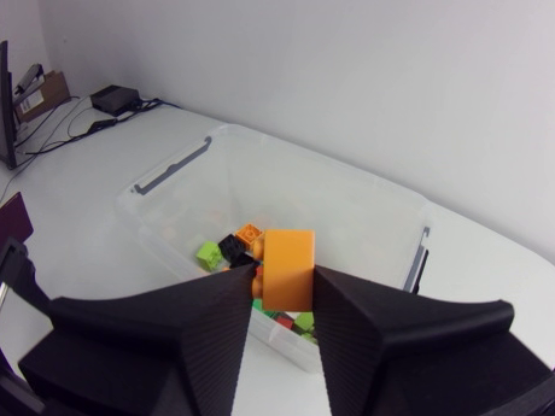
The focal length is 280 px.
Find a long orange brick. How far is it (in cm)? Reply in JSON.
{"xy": [287, 267], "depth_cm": 9.9}
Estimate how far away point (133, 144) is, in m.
0.65
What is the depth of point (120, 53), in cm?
83.3
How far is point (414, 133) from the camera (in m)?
0.46
